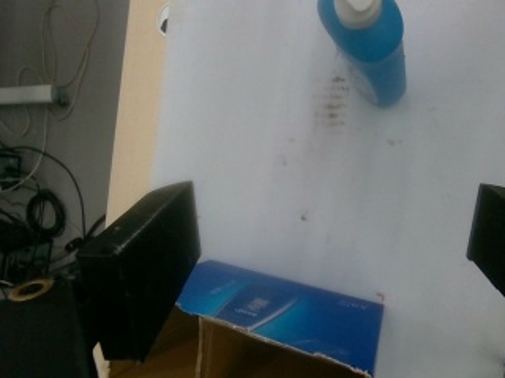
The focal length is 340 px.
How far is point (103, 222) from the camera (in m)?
1.389
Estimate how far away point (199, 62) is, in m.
0.486
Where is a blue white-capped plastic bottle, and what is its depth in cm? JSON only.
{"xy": [363, 24], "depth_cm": 23.7}
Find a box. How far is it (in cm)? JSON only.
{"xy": [286, 329], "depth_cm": 30.8}
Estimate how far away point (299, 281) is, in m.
0.449
